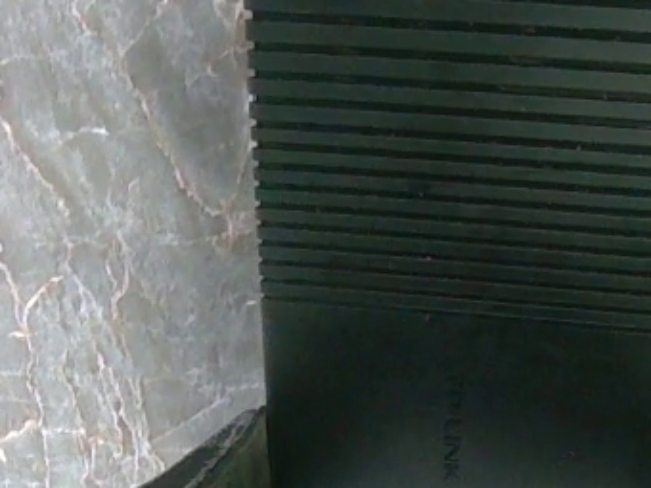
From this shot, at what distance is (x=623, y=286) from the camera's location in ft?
0.378

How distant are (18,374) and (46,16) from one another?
7.1cm

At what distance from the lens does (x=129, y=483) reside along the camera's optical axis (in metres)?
0.183

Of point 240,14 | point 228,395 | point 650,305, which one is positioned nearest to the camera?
point 650,305

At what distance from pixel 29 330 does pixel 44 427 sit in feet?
0.073

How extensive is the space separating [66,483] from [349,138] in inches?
4.35

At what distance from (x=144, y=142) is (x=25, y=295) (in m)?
0.041

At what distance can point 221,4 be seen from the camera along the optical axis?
14.9cm

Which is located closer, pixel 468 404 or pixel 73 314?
pixel 468 404

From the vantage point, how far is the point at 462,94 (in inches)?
4.48

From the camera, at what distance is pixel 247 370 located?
169 millimetres

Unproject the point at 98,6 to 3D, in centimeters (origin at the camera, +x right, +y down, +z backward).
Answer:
(-3.7, -4.0, -15.4)

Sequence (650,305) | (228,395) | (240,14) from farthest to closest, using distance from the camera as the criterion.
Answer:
(228,395) > (240,14) > (650,305)

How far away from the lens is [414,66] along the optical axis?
0.115m

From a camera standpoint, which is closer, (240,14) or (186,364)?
(240,14)

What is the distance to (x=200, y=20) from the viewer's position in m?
0.151

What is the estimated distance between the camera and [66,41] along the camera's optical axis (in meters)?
0.158

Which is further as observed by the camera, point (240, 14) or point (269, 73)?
point (240, 14)

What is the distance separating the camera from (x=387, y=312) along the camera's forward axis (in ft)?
0.417

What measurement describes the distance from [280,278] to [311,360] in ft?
0.047

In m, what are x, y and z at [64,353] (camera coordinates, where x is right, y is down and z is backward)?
(-0.051, 0.022, -0.177)

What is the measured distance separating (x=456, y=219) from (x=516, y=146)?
0.014 meters

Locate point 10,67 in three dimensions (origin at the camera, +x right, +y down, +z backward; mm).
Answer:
(-54, -30, -161)
